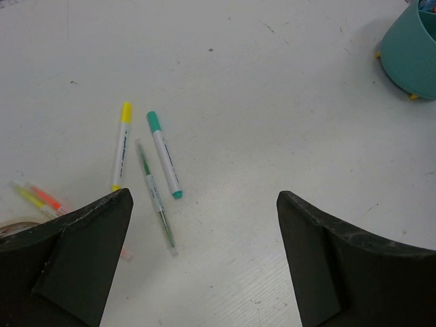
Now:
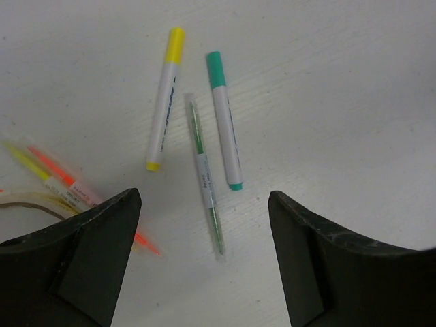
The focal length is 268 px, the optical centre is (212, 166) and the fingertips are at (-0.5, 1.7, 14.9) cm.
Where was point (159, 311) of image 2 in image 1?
[128, 304]
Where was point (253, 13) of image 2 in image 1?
[175, 87]
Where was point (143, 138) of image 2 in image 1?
[108, 172]
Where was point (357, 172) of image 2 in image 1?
[271, 173]
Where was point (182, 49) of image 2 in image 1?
[131, 114]
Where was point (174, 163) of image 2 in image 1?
[131, 184]
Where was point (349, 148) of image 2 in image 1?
[260, 157]
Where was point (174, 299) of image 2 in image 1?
[140, 292]
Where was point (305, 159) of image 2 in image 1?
[228, 170]
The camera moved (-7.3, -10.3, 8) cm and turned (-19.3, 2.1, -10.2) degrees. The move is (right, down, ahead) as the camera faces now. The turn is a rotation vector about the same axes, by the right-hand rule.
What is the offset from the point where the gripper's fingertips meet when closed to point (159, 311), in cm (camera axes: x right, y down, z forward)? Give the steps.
Match in image 1: (128, 304)
Lens distortion: small
With the camera's turn undone = (128, 304) rotated by (19.3, -2.1, 10.2) degrees = (112, 189)
Shift in y = 189 - 311 = -122 px
Pixels from centre = 189 - 166 = 23 px
Depth = (focal length × move down - pixels from centre × move ahead) / shift = (268 × (-10.3) - 23 × 8) / (-122) = (-2760.4 - 184) / (-122) = -2944.4 / (-122) = 24.1 cm
Right of the camera ≈ -4.8 cm
Down from the camera ≈ 13.2 cm
Offset = (right, down, depth) - fingertips = (-4.8, 13.2, 24.1) - (-0.5, 1.7, 14.9) = (-4.3, 11.5, 9.2) cm
Would closing now pinch that exact spot? no
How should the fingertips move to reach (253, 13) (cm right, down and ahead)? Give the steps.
Match in image 1: (175, 87)
Lens distortion: small
With the camera's turn undone = (175, 87) rotated by (19.3, -2.1, 10.2) degrees = (184, -35)
Shift in x = 184 - 253 = -69 px
Pixels from centre = 184 - 212 = -28 px
Depth = (focal length × move right - pixels from centre × move ahead) / shift = (268 × (-7.3) - (-28) × 8) / (-69) = (-1956.4 - (-224)) / (-69) = -1732.4 / (-69) = 25.1 cm
Right of the camera = (x - centre x) × depth / focal length = (253 - 212) × 25.1 / 268 = 3.8 cm
Down from the camera = (y - centre y) × depth / focal length = (13 - 166) × 25.1 / 268 = -14.3 cm
Offset = (right, down, depth) - fingertips = (3.8, -14.3, 25.1) - (-0.5, 1.7, 14.9) = (4.3, -16.0, 10.2) cm
Would closing now pinch that exact spot? no
